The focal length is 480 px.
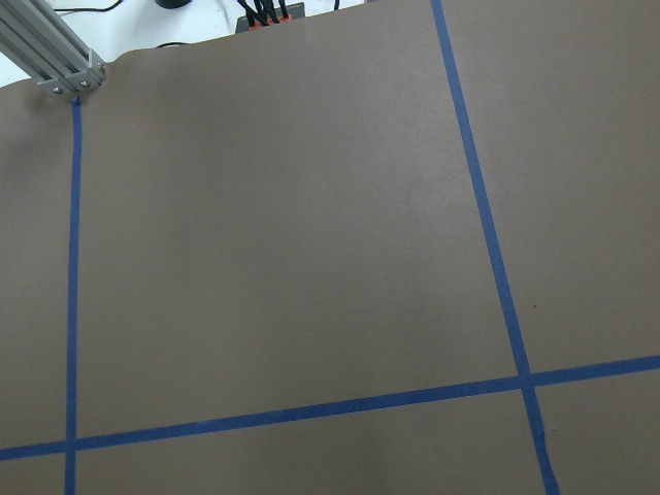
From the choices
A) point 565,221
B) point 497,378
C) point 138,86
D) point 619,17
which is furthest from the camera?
point 138,86

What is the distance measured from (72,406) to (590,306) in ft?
1.500

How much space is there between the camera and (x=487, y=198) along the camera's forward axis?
1.393 ft

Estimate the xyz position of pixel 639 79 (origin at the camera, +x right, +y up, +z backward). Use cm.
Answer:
(28.3, 15.2, -43.3)

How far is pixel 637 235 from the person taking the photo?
395mm

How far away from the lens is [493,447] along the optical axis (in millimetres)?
368

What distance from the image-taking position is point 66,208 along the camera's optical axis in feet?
1.615

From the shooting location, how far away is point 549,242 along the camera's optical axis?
40.5 centimetres

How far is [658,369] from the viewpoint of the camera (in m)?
0.365

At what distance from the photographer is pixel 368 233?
0.433 metres

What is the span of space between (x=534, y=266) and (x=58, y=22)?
50.0 centimetres

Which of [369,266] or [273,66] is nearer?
[369,266]

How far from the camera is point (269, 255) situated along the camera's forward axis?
0.442m

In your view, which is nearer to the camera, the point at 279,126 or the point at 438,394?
the point at 438,394

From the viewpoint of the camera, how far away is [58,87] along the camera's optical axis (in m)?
0.517

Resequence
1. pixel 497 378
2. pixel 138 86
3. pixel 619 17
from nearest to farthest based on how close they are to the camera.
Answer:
pixel 497 378 → pixel 619 17 → pixel 138 86

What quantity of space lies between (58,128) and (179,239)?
0.206 metres

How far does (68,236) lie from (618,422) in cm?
51.9

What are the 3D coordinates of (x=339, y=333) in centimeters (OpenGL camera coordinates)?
(0.8, -7.6, -41.1)

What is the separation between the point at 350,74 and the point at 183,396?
0.347 meters

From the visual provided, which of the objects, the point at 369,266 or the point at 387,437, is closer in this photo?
the point at 387,437

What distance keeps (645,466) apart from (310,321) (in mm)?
276

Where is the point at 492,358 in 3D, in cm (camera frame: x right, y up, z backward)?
(13.1, -9.1, -38.6)
